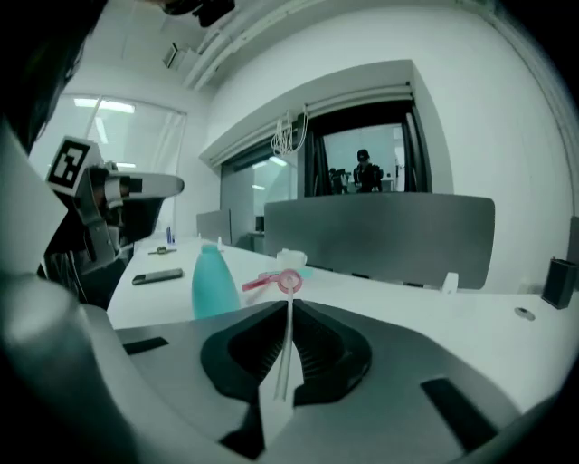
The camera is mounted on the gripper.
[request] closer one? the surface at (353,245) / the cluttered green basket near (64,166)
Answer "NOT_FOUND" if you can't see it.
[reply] NOT_FOUND
[request] For the log: distance between the surface at (363,208) and the bottle near (215,284)? (Unit: inches)
Answer "NOT_FOUND" if you can't see it.
[reply] 15.0 inches
